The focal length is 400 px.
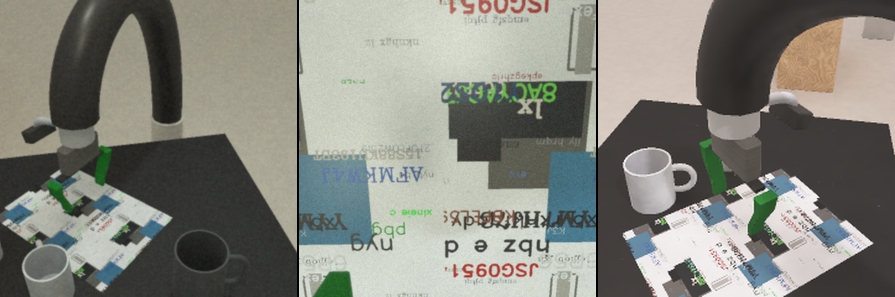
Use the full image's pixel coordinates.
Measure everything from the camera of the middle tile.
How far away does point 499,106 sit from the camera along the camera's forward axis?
17.3cm

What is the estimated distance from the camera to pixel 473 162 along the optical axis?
0.18 m

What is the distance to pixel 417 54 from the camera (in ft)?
0.55

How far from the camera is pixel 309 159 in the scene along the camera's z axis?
0.595ft

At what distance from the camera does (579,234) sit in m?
0.19

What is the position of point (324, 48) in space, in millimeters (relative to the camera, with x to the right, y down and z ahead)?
(-51, -42, 166)

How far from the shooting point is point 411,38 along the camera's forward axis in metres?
0.17

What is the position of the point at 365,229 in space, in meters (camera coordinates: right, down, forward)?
(-0.040, 0.039, 0.192)

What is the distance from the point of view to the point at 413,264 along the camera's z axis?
0.648 ft

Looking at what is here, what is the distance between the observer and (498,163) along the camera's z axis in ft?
0.59

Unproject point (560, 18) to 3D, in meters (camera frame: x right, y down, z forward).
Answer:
(0.046, -0.053, 0.162)

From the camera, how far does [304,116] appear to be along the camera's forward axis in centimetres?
17.5
